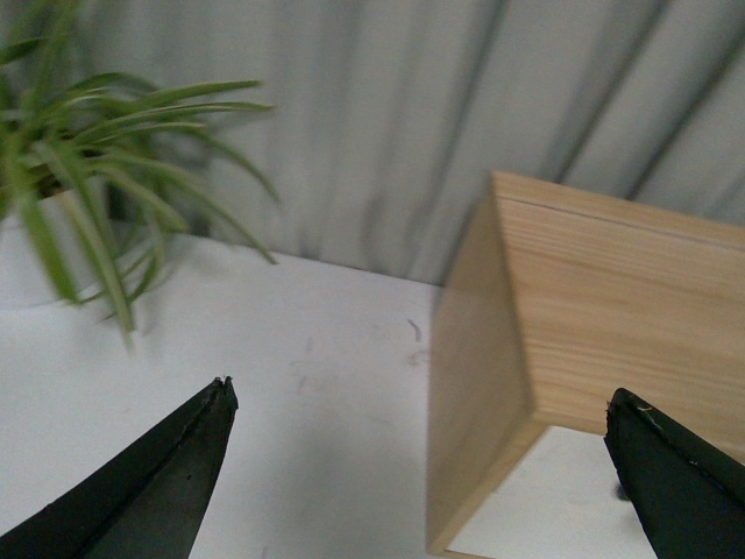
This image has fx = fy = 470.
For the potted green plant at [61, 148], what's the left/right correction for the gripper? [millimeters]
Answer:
Looks like 250 millimeters left.
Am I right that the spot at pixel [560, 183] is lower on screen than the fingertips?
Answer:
No.
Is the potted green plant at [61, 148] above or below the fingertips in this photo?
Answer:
In the photo, the potted green plant at [61, 148] is above the fingertips.
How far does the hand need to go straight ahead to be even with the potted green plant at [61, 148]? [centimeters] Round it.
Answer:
Estimated 29 centimeters.
